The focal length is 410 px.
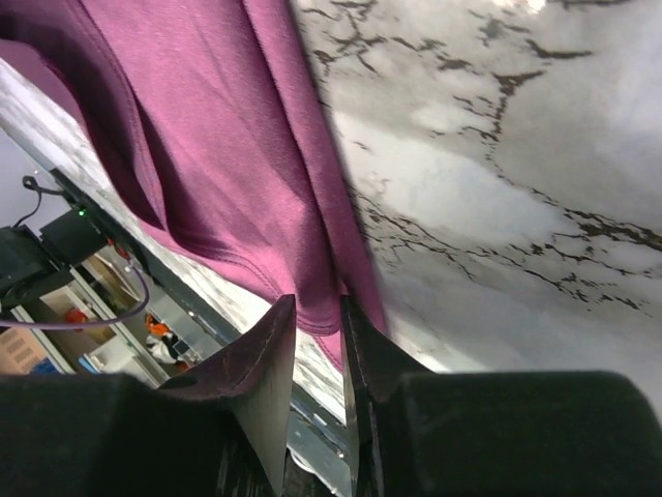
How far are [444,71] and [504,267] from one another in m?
0.05

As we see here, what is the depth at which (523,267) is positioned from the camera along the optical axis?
0.09 meters

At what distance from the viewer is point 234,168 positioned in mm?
148

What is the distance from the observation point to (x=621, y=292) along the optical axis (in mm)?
77

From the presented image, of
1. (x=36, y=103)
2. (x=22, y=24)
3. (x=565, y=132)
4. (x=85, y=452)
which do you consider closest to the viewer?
(x=85, y=452)

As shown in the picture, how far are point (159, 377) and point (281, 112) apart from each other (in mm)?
2268

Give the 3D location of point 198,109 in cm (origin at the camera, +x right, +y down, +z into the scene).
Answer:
(-4.7, -4.9, 13.9)

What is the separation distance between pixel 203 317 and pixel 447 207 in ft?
1.41

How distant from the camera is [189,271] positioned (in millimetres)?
359

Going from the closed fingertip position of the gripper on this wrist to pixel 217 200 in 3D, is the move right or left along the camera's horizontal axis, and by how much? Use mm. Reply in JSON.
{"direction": "left", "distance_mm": 46}

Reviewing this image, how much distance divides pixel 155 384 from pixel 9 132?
1.69 meters

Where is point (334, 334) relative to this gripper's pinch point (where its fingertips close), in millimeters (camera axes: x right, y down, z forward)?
(6, 18, 34)

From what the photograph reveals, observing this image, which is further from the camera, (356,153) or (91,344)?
(91,344)

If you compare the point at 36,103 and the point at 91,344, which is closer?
the point at 36,103

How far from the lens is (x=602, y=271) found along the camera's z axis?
7.6 centimetres

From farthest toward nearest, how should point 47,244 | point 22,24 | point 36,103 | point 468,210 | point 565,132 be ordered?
point 47,244, point 36,103, point 22,24, point 468,210, point 565,132

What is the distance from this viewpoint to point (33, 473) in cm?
2.9

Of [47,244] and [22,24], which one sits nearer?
[22,24]

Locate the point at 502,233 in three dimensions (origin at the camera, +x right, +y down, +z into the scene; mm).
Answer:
(36, -4, 87)

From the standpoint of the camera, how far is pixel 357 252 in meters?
0.13

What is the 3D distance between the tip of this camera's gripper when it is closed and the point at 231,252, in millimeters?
80

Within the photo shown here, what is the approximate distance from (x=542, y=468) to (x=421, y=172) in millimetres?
71

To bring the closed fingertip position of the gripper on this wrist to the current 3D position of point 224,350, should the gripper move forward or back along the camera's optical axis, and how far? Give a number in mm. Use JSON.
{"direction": "back", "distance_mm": 54}

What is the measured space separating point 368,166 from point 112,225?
489 millimetres

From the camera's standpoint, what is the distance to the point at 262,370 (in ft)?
0.28

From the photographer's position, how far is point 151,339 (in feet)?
7.24

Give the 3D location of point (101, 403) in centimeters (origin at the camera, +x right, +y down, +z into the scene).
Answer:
(-2.0, 1.3, 3.5)
